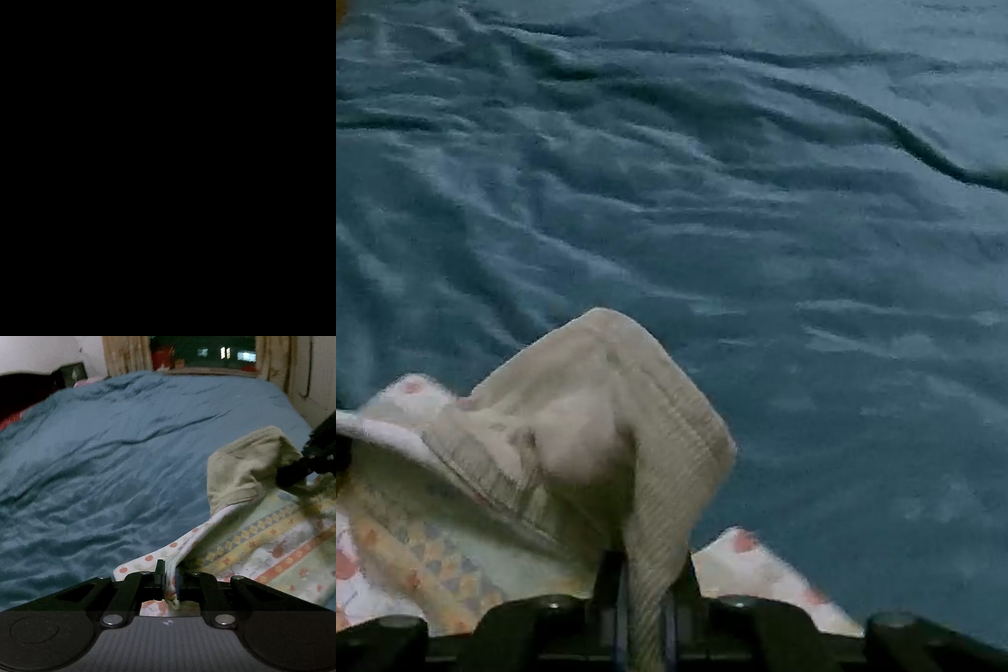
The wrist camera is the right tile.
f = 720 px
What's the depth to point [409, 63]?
Roughly 727 millimeters from the viewpoint.
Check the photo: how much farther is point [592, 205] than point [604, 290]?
65 millimeters, approximately.
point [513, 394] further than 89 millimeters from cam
yes
